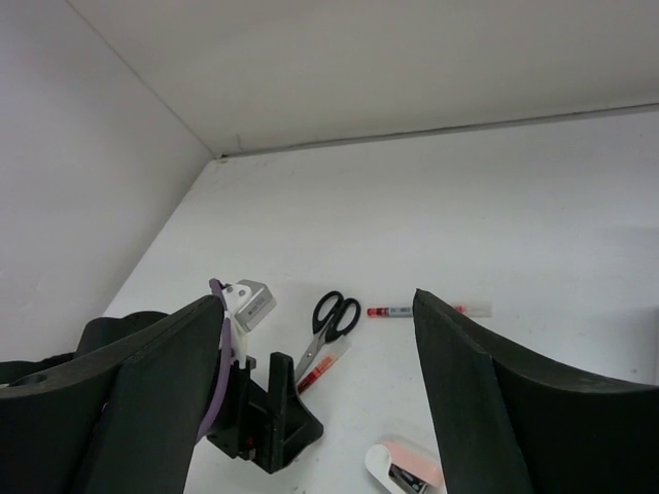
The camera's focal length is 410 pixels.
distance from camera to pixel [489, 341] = 0.095 metres
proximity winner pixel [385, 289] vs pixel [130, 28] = pixel [385, 289]
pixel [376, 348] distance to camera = 0.456 metres
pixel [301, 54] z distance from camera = 0.637 metres
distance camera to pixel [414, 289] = 0.478 metres
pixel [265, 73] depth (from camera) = 0.699 metres
